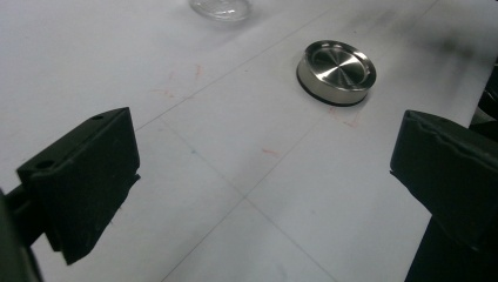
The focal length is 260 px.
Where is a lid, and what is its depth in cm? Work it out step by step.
Position in the image: (336, 72)
Endpoints: (303, 56), (368, 90)
Size in the image = √((368 − 303)² + (90 − 56)²) = 73 px
Actual size ≈ 6.6 cm
Depth = focal length × actual size ÷ size in the image = 260 × 6.6 ÷ 73 = 23.5 cm
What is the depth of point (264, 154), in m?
0.19
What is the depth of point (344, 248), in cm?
16.1
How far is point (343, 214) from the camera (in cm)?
17.5
